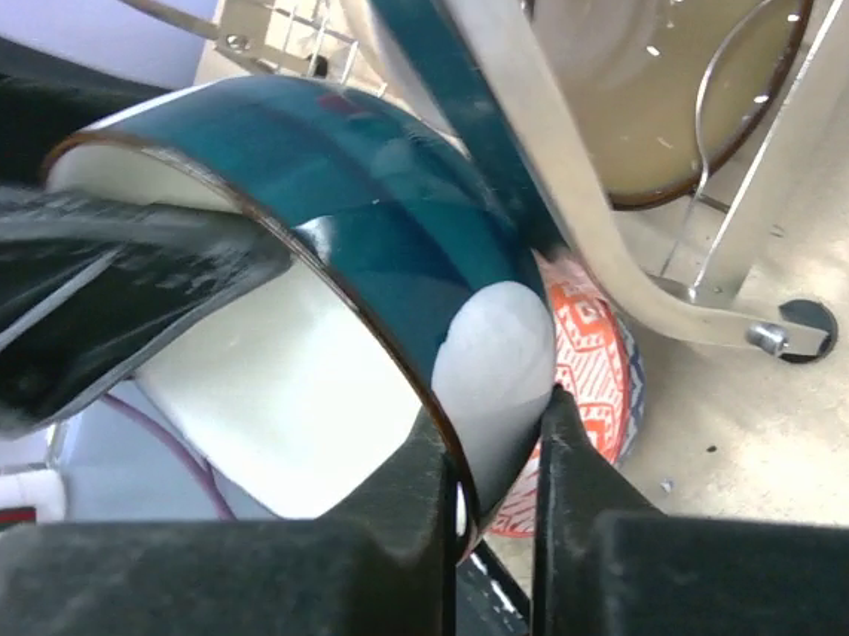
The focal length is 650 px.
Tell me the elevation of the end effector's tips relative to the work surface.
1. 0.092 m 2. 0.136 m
2.
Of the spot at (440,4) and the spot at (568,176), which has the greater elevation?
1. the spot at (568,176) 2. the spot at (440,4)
2.
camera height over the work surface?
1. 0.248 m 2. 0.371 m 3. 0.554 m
1.
